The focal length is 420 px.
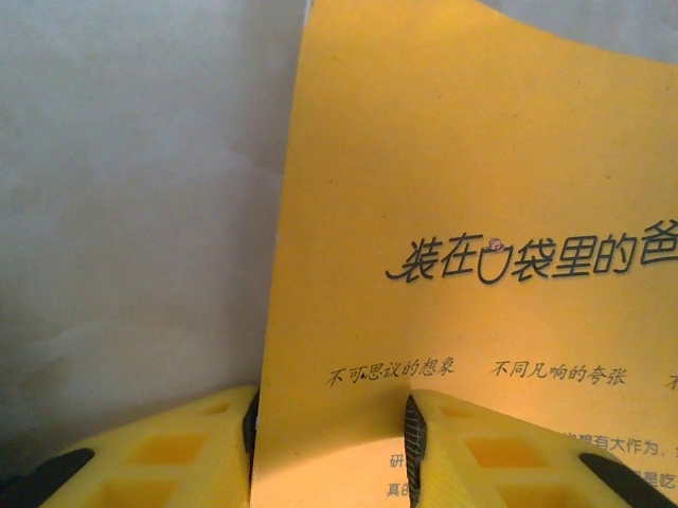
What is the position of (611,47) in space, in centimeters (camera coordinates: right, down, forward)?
(8.0, -6.1, 11.8)

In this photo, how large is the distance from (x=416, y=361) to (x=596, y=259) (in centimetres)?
5.0

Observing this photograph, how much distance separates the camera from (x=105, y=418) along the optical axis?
0.255ft

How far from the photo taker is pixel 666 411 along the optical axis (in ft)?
0.34

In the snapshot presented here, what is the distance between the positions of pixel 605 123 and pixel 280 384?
9.1cm

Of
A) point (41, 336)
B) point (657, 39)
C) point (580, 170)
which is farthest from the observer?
point (657, 39)

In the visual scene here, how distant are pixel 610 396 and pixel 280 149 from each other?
0.10 metres

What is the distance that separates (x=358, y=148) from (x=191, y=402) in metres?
0.06

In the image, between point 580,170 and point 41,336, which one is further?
point 580,170

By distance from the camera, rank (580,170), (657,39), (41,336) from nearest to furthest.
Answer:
(41,336)
(580,170)
(657,39)

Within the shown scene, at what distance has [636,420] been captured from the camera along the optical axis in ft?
0.34

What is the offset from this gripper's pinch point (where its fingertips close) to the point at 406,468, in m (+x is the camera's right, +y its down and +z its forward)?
(0.016, 0.014, 0.000)

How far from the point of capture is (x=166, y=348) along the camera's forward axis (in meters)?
0.08

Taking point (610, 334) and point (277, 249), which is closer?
point (277, 249)

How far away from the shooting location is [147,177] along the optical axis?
0.231ft

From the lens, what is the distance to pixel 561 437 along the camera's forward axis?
69 mm

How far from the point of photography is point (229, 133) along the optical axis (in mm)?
75

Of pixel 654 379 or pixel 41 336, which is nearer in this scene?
pixel 41 336

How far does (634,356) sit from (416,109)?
0.274 feet

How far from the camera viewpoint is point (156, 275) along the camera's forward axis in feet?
0.25

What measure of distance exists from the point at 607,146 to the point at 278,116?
0.246 feet

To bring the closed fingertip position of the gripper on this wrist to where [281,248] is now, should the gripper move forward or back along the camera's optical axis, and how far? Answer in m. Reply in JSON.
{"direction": "back", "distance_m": 0.019}

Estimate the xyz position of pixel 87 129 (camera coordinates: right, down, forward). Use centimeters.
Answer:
(-3.8, -2.0, 6.5)

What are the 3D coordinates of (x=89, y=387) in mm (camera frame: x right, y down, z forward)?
(-44, 24, 75)

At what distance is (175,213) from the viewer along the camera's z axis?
74 mm

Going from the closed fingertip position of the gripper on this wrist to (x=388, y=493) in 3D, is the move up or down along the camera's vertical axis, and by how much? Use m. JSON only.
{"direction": "down", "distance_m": 0.020}

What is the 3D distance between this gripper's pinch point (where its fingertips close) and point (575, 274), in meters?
0.06
